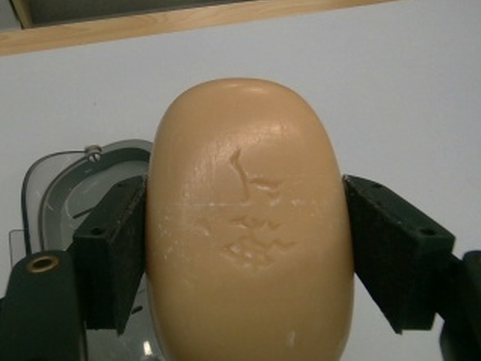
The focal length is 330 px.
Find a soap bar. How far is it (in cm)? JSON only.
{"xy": [248, 251], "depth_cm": 7.8}
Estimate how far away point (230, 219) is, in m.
0.081
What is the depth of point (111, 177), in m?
0.204
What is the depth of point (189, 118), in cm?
9.2
